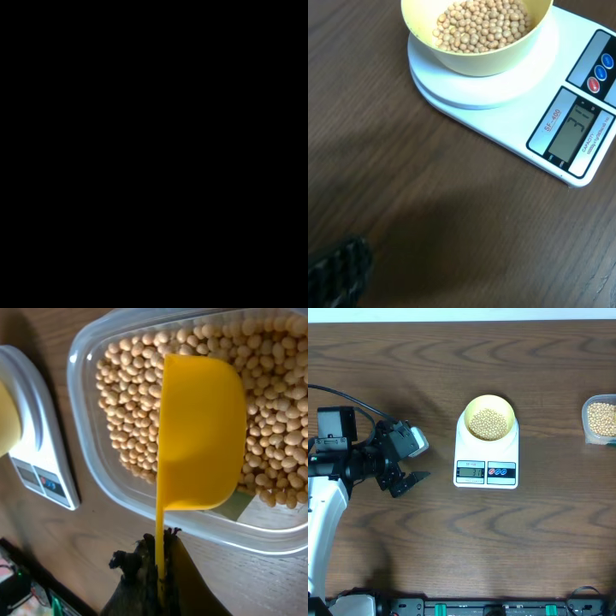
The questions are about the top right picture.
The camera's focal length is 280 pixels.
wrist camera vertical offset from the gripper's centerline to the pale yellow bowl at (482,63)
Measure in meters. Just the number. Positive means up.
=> 0.04
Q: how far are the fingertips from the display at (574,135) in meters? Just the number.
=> 0.17
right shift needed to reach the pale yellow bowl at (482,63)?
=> No.
